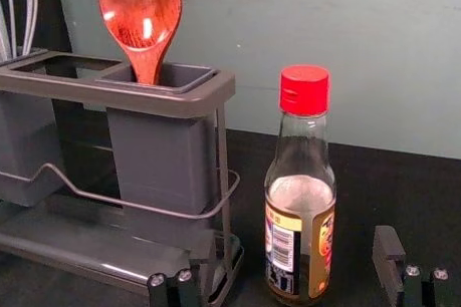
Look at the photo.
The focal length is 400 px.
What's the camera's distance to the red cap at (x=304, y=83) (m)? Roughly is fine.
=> 0.22 m
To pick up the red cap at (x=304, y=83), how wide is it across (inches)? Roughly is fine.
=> 1 in
